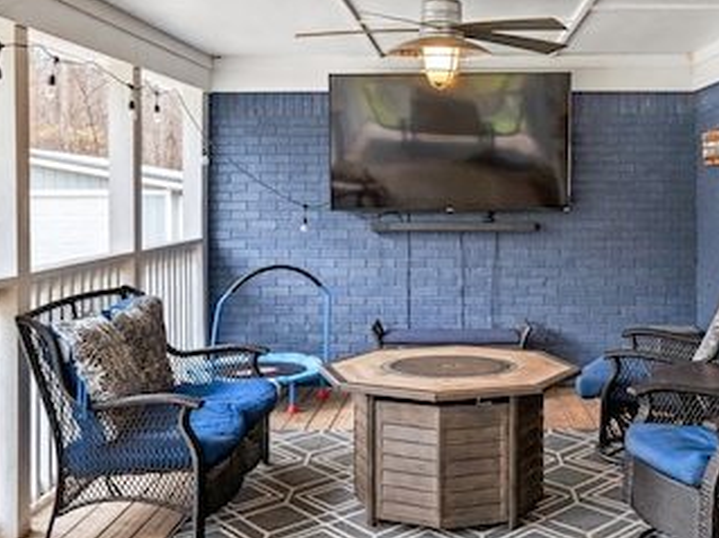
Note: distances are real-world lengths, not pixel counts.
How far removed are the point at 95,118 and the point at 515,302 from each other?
17.2 ft

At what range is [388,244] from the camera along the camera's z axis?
6.64 m

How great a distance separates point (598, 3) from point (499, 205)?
6.88 feet

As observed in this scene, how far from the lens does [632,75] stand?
6.30m

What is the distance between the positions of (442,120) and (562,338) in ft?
6.22

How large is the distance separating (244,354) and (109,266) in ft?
2.98

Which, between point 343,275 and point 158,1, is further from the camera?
point 343,275

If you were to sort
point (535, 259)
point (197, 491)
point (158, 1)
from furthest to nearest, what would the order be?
point (535, 259), point (158, 1), point (197, 491)

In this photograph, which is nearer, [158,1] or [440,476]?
[440,476]

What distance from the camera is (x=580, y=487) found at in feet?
14.1

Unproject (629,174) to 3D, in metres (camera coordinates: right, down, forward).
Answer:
(2.06, -0.72, 6.37)

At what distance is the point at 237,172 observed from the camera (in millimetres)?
6797

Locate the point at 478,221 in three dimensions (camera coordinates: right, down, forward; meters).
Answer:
(0.90, -0.36, 6.45)

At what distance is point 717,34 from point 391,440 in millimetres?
3465

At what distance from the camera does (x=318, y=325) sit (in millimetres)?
6765

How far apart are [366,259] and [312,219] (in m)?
0.52

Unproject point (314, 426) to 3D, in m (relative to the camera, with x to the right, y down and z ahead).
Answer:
(-0.27, 1.02, 5.74)

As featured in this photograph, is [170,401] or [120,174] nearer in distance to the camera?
[170,401]

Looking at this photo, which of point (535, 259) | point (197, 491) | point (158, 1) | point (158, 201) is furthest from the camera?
point (158, 201)

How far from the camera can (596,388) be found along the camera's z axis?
15.9 feet

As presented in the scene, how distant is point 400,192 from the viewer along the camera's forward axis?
6.36 meters

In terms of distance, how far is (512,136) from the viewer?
244 inches

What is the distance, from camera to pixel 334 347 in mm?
6728
